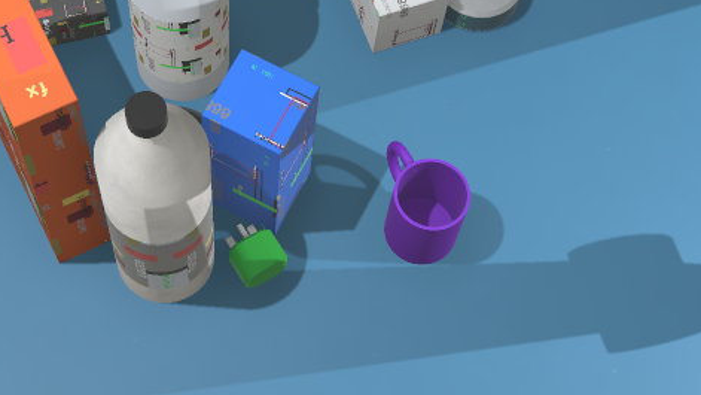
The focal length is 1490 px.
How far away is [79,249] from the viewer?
4.315 ft

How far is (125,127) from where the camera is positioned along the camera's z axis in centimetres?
106.6

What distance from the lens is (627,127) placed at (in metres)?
1.411

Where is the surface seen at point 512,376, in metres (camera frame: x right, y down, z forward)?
(0.141, 0.156, 1.314)

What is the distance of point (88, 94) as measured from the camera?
4.544 ft

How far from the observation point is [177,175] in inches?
42.90

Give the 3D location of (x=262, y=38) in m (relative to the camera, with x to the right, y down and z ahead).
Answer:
(-0.084, -0.152, 1.419)

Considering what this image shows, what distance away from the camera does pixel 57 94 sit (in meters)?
1.058

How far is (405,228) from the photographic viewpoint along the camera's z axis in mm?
1283

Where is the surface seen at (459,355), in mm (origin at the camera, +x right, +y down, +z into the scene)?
(95, 138, 1318)

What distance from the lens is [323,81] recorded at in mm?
1407

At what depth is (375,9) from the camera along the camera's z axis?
4.457ft
